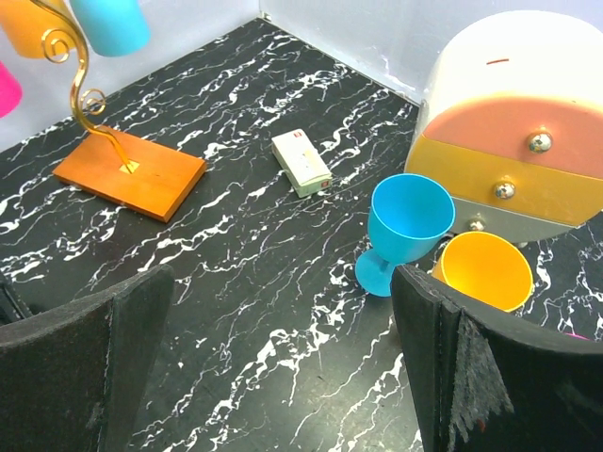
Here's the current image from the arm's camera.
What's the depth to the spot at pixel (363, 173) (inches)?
Around 24.2 in.

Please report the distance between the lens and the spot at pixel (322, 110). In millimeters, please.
Roughly 696 mm from the viewpoint.

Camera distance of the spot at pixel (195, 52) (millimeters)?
Maybe 789 mm.

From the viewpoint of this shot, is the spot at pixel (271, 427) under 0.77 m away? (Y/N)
Y

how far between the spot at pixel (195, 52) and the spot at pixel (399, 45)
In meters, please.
approx 0.423 m

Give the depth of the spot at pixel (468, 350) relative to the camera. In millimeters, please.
The camera is 87 mm from the spot at pixel (468, 350).

